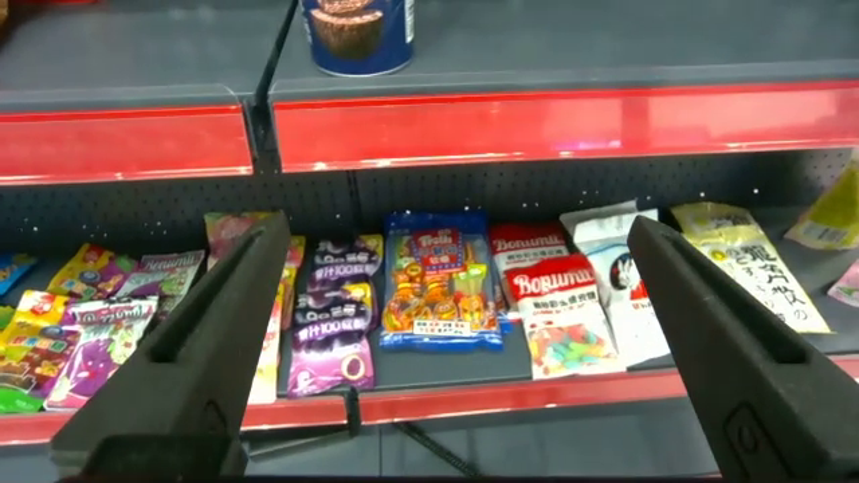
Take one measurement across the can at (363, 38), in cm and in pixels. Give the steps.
Actual size ≈ 6.0 cm
Edges: (309, 38), (412, 38)
Apparent size = 412 - 309 = 103 px
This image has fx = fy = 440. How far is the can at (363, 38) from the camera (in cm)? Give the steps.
Distance = focal length × actual size / apparent size = 440 × 6.0 / 103 = 25.6 cm
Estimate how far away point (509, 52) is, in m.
0.280
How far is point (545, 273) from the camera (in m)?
0.619
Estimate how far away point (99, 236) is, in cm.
71.3
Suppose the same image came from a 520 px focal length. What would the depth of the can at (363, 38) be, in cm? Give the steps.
Distance = focal length × actual size / apparent size = 520 × 6.0 / 103 = 30.3 cm
